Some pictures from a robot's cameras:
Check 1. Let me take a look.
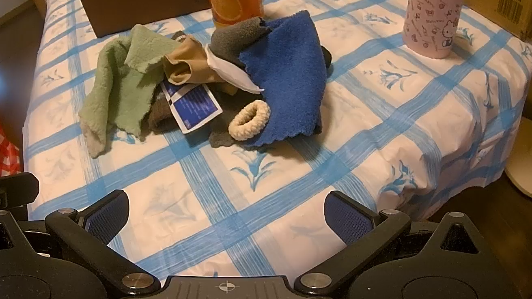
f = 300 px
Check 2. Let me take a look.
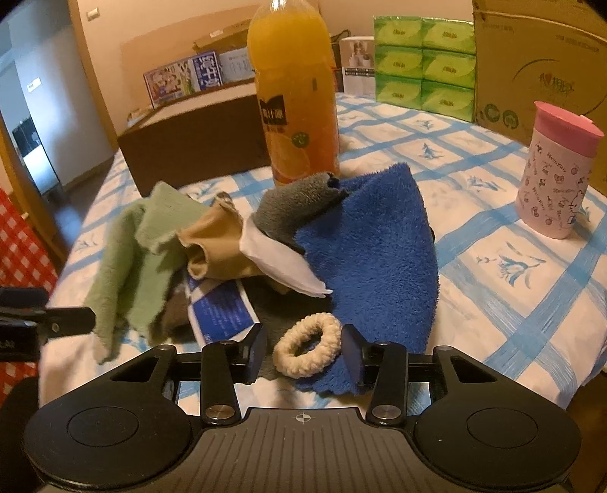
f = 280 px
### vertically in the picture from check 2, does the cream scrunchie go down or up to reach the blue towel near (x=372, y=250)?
up

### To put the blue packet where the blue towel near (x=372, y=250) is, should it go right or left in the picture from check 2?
right

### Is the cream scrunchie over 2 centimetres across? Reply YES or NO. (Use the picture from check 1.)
YES

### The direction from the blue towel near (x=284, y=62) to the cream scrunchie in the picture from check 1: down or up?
down

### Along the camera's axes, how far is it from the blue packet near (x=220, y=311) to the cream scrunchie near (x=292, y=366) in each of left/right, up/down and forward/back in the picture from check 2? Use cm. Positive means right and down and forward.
[5.0, 3.0, -2.3]

